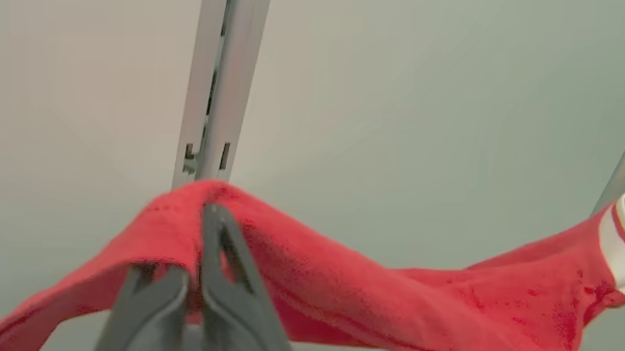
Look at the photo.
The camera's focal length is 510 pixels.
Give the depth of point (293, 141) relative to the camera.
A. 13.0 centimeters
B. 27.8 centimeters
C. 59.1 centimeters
C.

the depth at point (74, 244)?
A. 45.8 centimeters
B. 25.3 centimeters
A.

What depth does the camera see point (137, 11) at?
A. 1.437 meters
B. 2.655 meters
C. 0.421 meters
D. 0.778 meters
C.

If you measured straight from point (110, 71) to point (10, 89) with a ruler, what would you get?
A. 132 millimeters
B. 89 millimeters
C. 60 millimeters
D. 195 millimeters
B.

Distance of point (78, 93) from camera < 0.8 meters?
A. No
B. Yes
B.

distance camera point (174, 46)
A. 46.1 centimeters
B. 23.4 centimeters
A.

